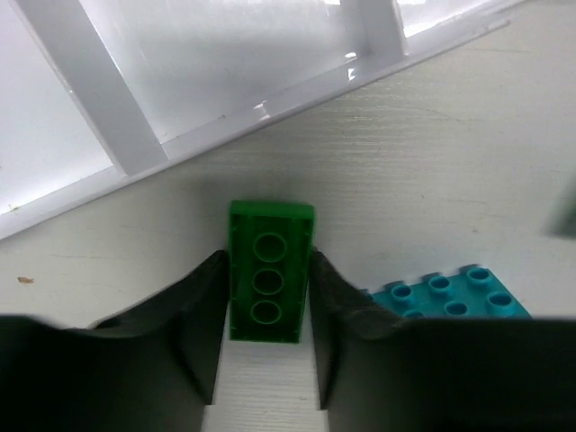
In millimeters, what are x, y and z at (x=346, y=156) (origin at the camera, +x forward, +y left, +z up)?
(131, -24, 23)

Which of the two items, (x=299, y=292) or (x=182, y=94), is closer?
(x=182, y=94)

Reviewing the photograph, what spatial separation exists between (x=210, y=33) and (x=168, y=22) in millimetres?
13

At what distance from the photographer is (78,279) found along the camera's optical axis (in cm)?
15.7

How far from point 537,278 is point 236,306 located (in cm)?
13.3

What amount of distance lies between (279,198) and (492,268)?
0.099 meters

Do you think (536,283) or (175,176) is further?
(536,283)

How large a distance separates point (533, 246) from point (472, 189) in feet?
0.134

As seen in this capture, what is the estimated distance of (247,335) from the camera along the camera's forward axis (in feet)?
0.486

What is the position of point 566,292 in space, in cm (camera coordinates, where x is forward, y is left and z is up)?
(15.8, -12.9, -3.3)

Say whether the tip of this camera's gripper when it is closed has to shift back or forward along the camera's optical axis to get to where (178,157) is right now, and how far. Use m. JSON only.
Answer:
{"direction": "back", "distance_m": 0.024}

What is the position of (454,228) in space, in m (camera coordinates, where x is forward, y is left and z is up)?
(0.144, -0.071, -0.004)

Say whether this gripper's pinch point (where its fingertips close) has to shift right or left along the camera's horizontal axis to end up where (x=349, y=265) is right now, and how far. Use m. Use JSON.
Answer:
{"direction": "right", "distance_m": 0.035}

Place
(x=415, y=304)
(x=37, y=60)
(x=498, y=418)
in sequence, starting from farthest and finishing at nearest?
(x=415, y=304)
(x=37, y=60)
(x=498, y=418)

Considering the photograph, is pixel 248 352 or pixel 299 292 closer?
pixel 299 292

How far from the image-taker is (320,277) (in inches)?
4.34

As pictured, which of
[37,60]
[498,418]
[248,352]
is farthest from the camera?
[248,352]

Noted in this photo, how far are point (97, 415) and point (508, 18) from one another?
0.482ft

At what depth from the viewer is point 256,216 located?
0.417 feet

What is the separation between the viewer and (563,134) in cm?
12.6

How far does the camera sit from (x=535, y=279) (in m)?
0.155

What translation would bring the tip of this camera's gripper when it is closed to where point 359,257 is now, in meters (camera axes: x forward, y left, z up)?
(0.001, -0.039, 0.000)

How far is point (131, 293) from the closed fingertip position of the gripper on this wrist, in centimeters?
6.6

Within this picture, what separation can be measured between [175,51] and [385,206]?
94 mm

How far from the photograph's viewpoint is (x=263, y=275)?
0.135 m

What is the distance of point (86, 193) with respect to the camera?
0.133 metres

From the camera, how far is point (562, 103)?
12.2cm
